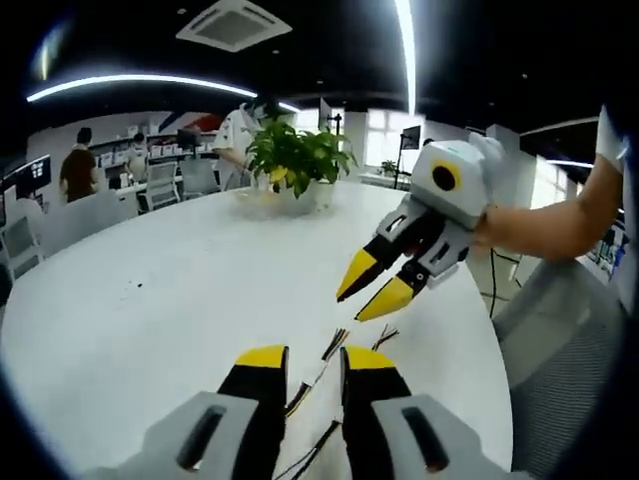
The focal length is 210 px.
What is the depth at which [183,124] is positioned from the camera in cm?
382.1

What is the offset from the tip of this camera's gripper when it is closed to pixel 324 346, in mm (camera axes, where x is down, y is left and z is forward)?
(66, -11, 105)

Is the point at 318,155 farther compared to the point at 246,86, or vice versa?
the point at 246,86

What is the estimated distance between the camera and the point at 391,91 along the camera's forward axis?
11.316 feet

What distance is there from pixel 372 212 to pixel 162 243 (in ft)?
2.474

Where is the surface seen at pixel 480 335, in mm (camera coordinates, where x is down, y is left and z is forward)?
(133, -247, 225)

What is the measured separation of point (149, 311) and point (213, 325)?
4.68 inches

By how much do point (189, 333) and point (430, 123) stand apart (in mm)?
5453

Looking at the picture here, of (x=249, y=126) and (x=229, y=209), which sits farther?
(x=249, y=126)

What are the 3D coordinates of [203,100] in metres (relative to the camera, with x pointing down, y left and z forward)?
(-3.581, 2.794, 3.644)

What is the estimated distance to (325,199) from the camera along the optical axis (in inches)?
28.43

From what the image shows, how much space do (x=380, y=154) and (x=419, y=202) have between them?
16.091 feet

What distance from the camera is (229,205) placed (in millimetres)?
836

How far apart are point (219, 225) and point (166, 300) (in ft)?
1.213

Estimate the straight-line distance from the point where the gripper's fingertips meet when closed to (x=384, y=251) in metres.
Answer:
0.095

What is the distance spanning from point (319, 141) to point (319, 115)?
4.846 feet

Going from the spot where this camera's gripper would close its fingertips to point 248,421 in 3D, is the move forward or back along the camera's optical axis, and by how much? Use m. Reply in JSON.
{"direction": "back", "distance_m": 0.082}

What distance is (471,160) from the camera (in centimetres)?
12.5

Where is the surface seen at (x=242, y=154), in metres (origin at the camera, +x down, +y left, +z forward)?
(-0.662, 0.539, 1.335)

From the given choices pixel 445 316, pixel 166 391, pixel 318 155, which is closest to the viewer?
pixel 166 391

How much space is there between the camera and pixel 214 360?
190mm

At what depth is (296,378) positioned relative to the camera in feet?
0.606

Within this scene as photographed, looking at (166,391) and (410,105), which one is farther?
(410,105)

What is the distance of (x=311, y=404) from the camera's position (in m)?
0.158

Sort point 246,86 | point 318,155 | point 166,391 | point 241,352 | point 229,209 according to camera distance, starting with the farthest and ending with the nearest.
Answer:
point 246,86 → point 229,209 → point 318,155 → point 241,352 → point 166,391

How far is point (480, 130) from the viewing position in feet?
10.598

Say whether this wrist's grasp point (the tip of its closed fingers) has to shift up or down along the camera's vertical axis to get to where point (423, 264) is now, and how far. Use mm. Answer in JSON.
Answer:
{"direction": "up", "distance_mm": 36}
